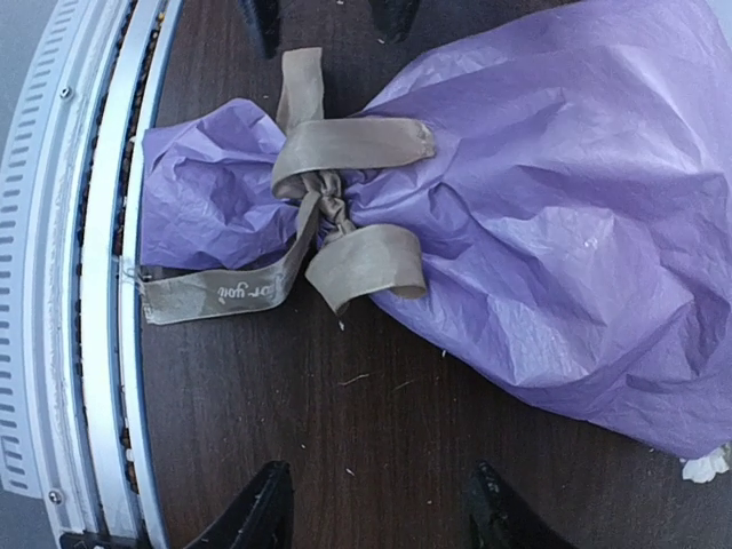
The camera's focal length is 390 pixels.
- What offset, measured in the gripper's frame, separates the fingertips from the tan ribbon, in mm?
= left by 6 / up by 33 / forward by 70
